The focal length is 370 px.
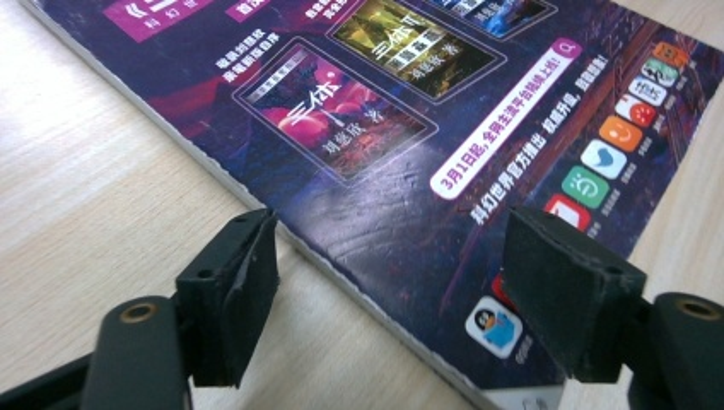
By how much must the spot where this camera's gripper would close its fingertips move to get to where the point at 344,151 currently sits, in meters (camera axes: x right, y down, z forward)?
(-0.015, -0.025, 0.005)

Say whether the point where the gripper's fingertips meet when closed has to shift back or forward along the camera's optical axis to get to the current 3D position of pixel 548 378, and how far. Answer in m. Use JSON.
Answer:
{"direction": "back", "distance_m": 0.025}

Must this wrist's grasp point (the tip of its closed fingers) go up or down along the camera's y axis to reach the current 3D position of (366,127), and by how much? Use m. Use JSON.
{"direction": "up", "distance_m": 0.034}

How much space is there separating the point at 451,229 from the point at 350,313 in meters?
0.038

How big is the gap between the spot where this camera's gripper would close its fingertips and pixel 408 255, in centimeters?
1.1

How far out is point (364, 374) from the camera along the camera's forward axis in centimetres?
9.9

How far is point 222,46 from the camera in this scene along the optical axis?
144 mm

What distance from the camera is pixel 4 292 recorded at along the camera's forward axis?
10.5 centimetres

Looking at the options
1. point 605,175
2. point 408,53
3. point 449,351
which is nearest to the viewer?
point 449,351

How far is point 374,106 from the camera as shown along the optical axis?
13.3 centimetres

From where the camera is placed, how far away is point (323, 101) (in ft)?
0.437

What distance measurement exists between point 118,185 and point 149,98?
34mm

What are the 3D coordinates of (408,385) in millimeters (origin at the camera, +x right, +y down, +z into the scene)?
(12, 48, 99)

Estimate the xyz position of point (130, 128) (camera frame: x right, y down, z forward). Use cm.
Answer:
(-8.4, -2.8, 13.4)

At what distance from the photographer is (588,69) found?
14.8 cm

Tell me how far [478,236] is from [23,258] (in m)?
0.134

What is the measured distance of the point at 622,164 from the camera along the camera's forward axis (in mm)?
128

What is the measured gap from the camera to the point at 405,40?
0.492 feet

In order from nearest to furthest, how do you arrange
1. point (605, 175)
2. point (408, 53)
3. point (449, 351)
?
1. point (449, 351)
2. point (605, 175)
3. point (408, 53)

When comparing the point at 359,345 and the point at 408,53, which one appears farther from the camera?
the point at 408,53

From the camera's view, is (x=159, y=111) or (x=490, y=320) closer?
(x=490, y=320)

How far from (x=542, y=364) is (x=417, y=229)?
46mm

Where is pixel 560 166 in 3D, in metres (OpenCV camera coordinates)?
(0.068, -0.013, 0.125)

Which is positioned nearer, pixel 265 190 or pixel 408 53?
pixel 265 190

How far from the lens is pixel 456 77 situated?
14.2 cm

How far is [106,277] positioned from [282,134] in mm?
69

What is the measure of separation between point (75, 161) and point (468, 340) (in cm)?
14.0
